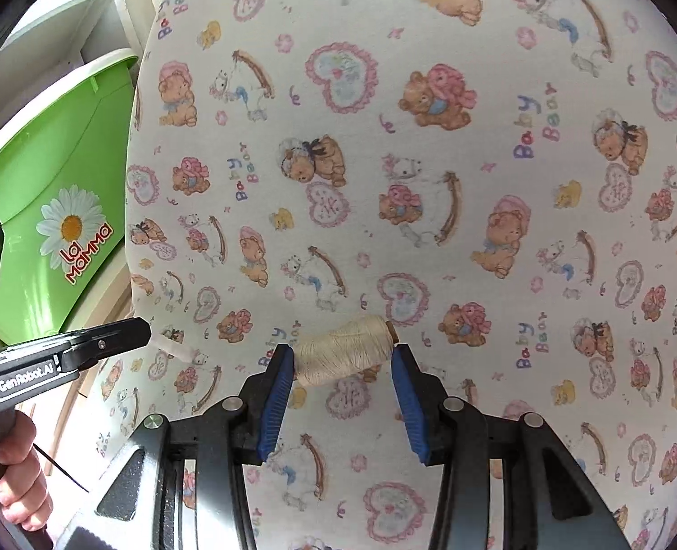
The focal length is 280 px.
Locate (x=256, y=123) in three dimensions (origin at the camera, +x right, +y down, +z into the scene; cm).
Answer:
(-4.6, -8.5, 13.4)

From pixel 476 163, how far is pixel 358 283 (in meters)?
0.104

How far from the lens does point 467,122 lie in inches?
3.89

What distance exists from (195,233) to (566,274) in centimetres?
27.0

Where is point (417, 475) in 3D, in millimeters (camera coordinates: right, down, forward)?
(40, 104, 112)

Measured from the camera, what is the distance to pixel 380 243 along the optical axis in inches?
6.23

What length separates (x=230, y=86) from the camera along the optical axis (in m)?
0.123

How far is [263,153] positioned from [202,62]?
0.248 feet

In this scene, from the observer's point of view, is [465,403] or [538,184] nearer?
[465,403]

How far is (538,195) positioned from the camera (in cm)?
10.7

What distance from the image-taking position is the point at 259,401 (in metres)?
0.080

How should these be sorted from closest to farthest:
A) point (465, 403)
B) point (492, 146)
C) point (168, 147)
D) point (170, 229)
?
point (465, 403)
point (492, 146)
point (168, 147)
point (170, 229)

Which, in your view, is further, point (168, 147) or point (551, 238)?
point (168, 147)

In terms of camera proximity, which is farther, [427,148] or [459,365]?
[459,365]

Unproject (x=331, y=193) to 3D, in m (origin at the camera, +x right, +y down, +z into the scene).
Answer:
(-0.004, -0.045, 0.149)

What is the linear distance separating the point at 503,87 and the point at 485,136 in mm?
26

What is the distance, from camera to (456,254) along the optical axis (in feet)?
0.471

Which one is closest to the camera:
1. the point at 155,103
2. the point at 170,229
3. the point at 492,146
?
the point at 492,146

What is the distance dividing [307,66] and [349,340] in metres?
0.132

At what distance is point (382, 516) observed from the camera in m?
0.100

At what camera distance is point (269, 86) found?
0.384 feet

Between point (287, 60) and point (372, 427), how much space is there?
19.8 cm

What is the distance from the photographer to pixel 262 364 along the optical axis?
0.179m
